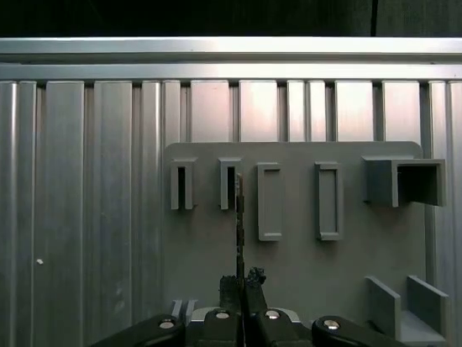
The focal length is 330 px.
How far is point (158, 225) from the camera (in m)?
0.27
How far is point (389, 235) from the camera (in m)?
0.26
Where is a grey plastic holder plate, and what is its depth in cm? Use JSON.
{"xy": [317, 254], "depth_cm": 26.3}
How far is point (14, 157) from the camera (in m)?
0.27
